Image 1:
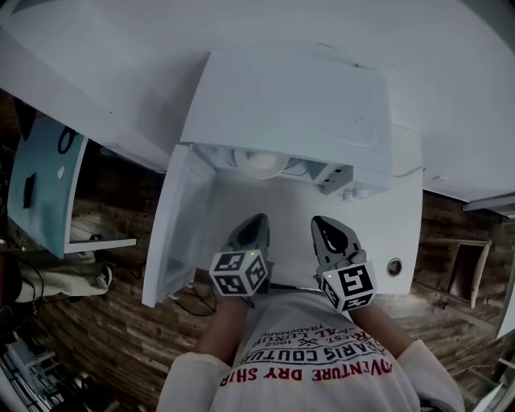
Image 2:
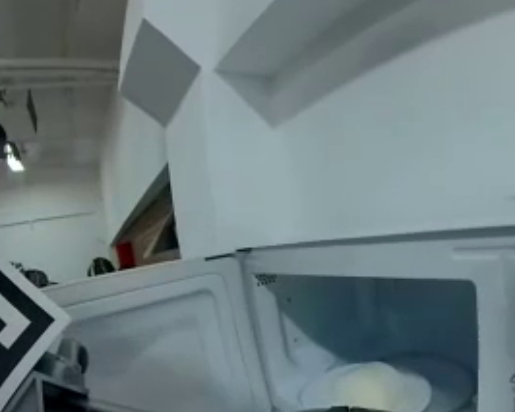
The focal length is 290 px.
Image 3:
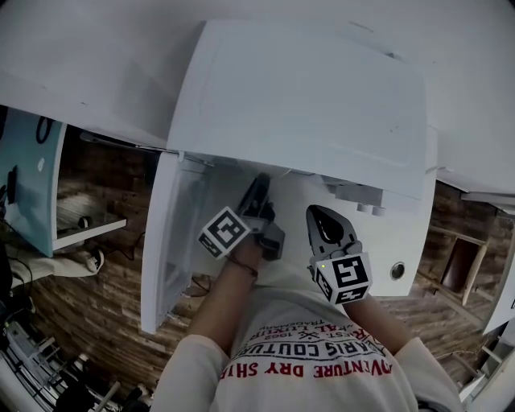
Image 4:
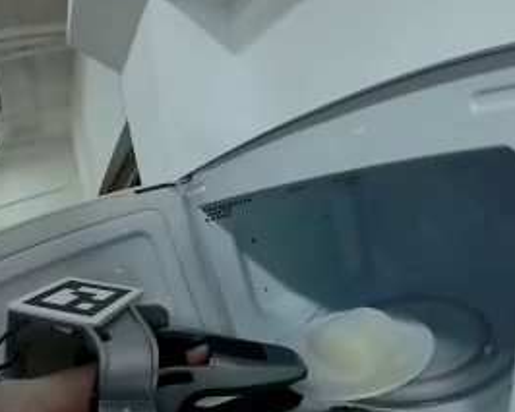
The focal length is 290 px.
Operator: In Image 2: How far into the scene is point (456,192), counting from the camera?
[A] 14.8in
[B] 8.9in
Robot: [A] 14.8in
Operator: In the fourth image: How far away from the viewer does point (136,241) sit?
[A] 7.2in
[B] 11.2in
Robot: [B] 11.2in
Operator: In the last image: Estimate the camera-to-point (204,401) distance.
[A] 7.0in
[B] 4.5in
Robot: [A] 7.0in
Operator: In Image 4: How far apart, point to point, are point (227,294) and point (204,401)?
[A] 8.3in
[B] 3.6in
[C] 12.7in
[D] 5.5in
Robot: [D] 5.5in
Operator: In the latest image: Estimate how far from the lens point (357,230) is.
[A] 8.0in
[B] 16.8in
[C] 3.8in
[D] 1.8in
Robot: [B] 16.8in
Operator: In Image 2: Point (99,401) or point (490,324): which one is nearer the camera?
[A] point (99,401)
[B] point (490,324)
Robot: [B] point (490,324)
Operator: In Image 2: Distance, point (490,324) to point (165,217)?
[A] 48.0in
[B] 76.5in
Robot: [B] 76.5in
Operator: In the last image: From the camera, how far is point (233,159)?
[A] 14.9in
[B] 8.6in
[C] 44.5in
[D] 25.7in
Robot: [B] 8.6in
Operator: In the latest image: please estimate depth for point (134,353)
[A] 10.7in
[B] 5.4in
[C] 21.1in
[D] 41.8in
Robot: [B] 5.4in
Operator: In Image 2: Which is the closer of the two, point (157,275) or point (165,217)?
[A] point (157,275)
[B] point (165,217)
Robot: [A] point (157,275)
